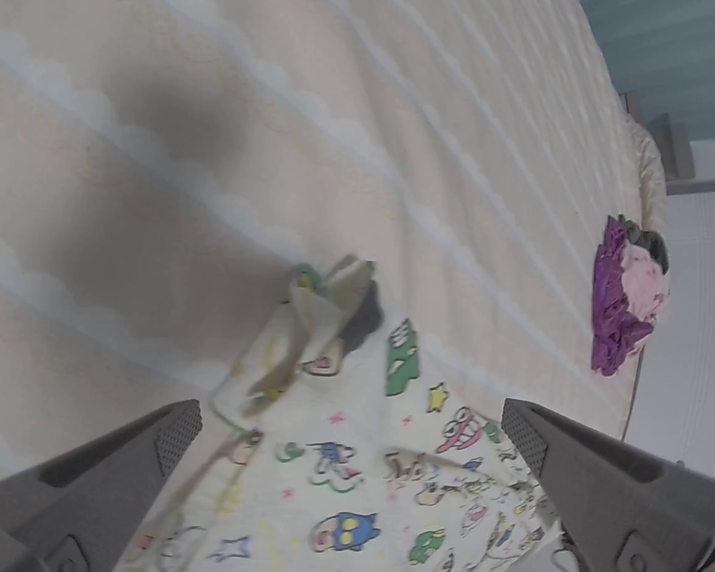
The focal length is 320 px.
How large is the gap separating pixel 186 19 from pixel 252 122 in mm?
69

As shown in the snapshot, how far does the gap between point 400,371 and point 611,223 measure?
27.24 inches

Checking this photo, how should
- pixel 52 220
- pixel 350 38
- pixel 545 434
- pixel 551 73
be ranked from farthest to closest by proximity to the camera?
pixel 551 73 → pixel 350 38 → pixel 52 220 → pixel 545 434

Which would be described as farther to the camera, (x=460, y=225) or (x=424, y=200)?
(x=460, y=225)

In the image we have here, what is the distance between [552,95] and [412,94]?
0.352 m

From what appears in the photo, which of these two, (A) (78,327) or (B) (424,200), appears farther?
(B) (424,200)

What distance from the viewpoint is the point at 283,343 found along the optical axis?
0.552 ft

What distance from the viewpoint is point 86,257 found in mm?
112

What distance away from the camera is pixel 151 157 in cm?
12.4

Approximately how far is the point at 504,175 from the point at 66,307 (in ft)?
1.184

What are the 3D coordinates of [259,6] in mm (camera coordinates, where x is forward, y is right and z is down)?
(142, -57, -162)

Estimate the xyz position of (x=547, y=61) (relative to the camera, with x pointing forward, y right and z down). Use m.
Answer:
(0.397, 0.311, -0.353)

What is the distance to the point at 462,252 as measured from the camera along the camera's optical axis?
0.262m

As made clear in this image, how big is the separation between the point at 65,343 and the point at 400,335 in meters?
0.169

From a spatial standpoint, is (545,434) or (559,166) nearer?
(545,434)

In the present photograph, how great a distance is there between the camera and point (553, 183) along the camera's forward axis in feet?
1.278

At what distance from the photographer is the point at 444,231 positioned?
24.5cm

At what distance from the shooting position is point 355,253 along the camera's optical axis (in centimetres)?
19.4

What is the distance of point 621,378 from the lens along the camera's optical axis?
2.816ft

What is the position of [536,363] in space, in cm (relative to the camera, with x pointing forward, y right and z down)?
(37.7, 22.6, 10.2)

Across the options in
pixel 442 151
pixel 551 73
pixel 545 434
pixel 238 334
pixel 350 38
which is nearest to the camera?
pixel 545 434

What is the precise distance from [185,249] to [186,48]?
0.103 metres

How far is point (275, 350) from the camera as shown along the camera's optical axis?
6.50 inches
